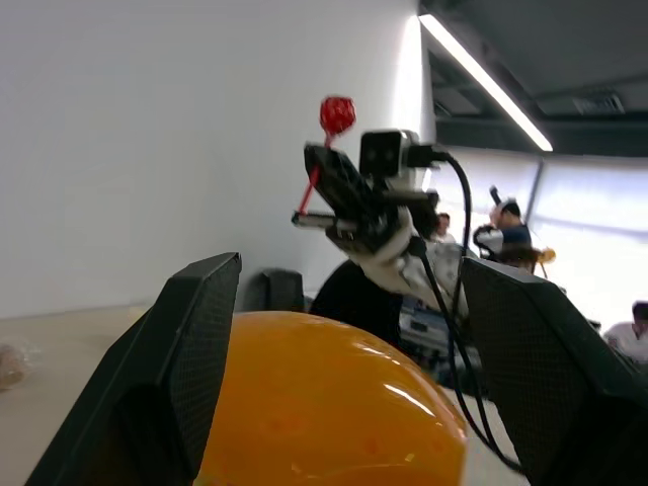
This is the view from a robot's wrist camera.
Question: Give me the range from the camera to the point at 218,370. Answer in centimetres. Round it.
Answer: Approx. 8 centimetres

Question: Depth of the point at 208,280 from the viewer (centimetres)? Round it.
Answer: Approx. 8 centimetres

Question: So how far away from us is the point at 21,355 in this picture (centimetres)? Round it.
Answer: Approx. 47 centimetres

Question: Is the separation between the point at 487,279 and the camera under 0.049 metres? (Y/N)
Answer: N

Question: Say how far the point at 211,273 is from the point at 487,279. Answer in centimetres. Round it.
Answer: Approx. 6 centimetres

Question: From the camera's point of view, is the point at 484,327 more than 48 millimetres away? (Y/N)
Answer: Y

